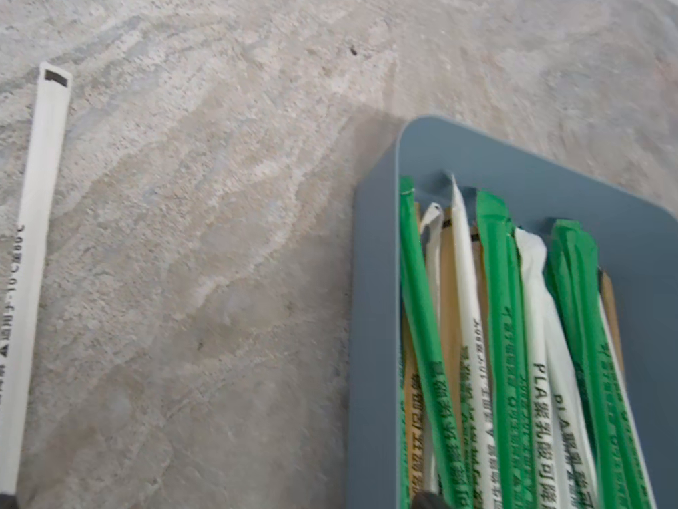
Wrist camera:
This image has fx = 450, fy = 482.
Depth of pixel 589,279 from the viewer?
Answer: Approx. 26.5 centimetres
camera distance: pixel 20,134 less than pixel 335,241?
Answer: Yes
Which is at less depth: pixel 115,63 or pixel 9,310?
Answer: Pixel 9,310
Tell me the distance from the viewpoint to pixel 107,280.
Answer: Approx. 15.8 centimetres
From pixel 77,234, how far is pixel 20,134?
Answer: Approx. 4.6 centimetres
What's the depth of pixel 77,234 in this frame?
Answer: Approx. 15.7 centimetres
